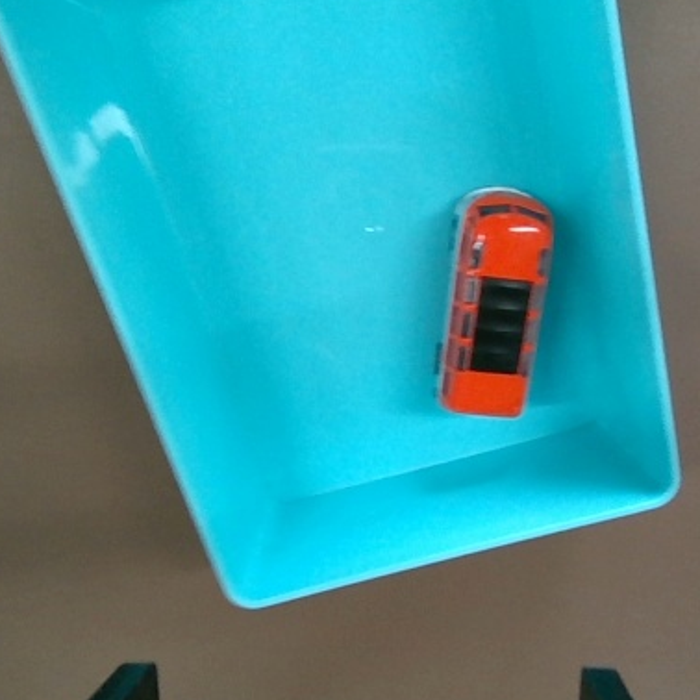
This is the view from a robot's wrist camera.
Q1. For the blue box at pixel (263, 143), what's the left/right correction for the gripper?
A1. About 2.9 inches to the left.

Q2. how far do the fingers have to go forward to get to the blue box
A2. 9.9 inches in the pointing direction.

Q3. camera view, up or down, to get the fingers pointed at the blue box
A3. Shift up, then it points at the blue box.

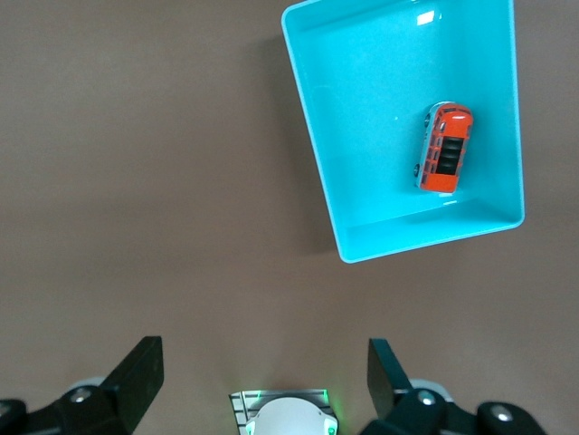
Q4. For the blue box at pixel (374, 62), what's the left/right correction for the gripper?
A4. About 5.1 inches to the right.

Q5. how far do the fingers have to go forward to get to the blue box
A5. 13.8 inches in the pointing direction.

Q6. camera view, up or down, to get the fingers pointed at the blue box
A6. Shift up, then it points at the blue box.

